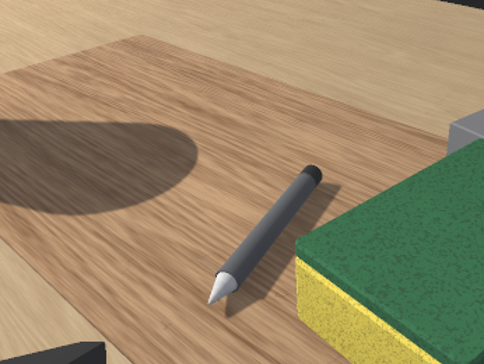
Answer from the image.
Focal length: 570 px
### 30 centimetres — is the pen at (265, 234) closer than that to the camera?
yes

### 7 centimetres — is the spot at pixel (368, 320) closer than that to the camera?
no

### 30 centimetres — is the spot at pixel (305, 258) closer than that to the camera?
yes

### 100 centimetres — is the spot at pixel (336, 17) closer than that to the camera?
yes

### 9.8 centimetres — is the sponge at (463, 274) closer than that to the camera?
no

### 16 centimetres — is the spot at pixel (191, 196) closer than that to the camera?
no

